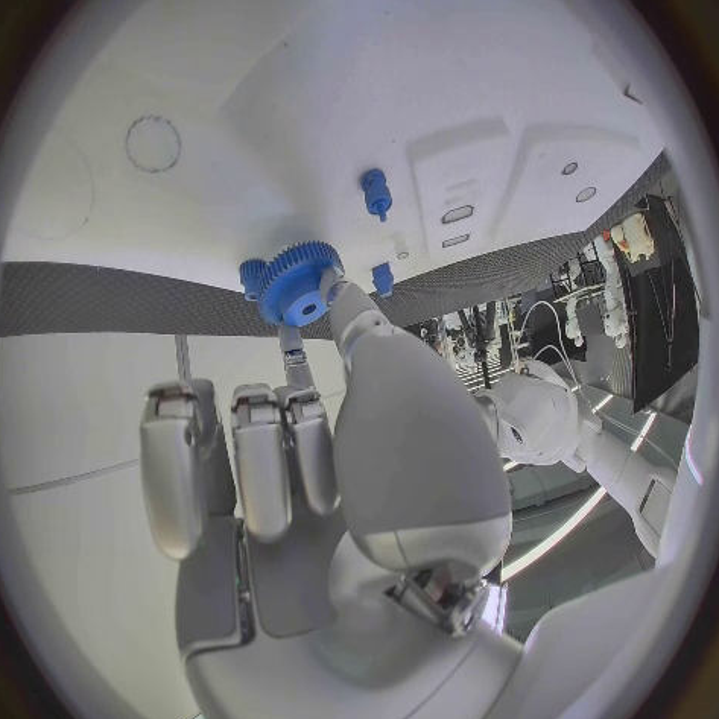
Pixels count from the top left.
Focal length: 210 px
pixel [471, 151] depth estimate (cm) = 8
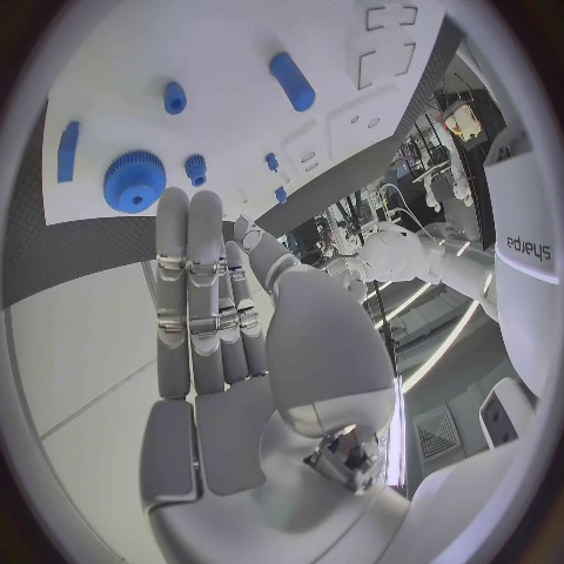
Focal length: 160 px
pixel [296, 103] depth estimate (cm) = 8
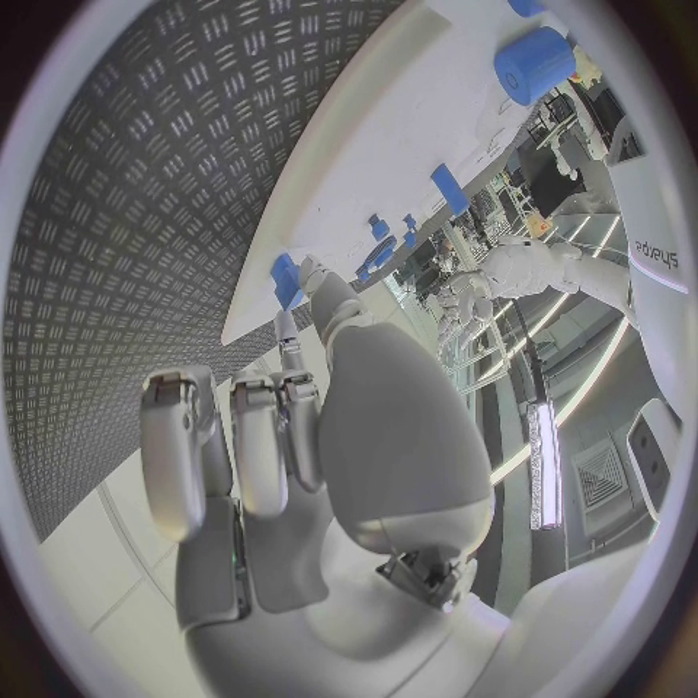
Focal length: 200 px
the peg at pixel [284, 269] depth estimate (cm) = 12
